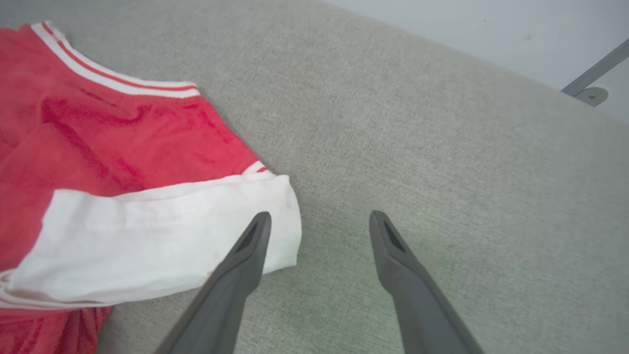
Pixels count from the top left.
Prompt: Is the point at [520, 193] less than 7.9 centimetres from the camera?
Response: Nope

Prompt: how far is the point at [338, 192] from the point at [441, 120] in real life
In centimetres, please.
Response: 11.3

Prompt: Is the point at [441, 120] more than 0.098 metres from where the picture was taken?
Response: Yep

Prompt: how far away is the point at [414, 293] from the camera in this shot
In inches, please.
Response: 2.7

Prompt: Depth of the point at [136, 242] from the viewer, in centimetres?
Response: 11.9

